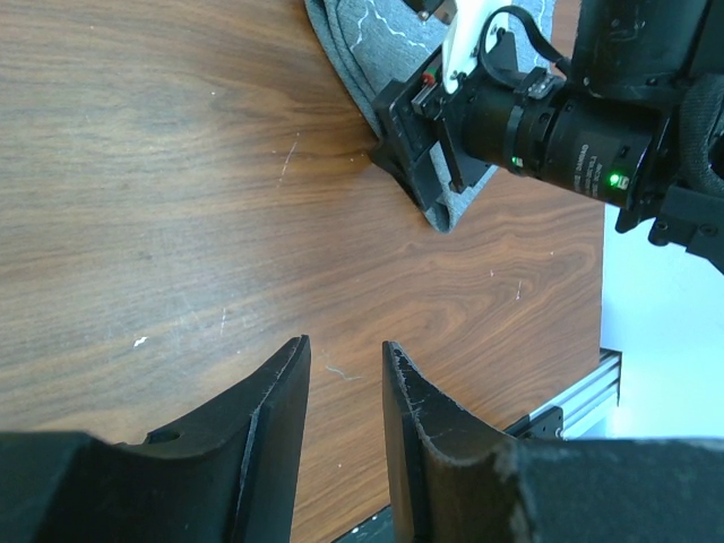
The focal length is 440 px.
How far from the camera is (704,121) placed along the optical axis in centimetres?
18.3

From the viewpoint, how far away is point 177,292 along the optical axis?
11.39 inches

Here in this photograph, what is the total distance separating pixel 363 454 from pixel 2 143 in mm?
351

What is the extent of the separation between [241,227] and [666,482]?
0.306 meters

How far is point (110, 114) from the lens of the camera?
0.254 meters

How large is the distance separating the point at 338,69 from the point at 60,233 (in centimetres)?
22.3

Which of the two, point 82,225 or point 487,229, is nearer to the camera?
point 82,225

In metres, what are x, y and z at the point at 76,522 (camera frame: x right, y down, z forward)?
(-0.022, 0.019, 0.033)

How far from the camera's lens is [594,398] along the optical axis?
0.701m

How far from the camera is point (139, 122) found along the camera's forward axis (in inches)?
10.41

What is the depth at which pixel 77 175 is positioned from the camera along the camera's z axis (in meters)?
0.248

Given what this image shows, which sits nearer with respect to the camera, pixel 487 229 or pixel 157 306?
pixel 157 306

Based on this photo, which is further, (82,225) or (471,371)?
(471,371)

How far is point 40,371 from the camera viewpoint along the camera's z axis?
247mm

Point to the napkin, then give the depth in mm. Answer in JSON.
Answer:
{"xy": [373, 45], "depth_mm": 339}

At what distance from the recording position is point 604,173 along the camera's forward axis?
0.726 ft

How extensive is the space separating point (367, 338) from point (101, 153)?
9.67 inches

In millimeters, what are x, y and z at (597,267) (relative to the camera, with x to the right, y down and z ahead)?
(347, -12, 666)
